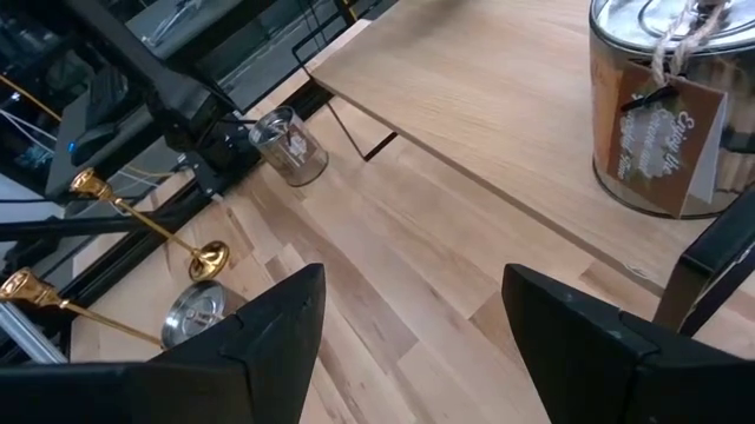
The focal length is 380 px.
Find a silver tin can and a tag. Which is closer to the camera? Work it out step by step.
Silver tin can: at (208, 300), depth ≈ 36.9 cm
Tag: at (667, 131), depth ≈ 12.8 cm
Compare the depths: 12.8 < 36.9
Answer: tag
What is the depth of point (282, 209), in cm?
55.8
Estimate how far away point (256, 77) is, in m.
3.32
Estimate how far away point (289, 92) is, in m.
0.77
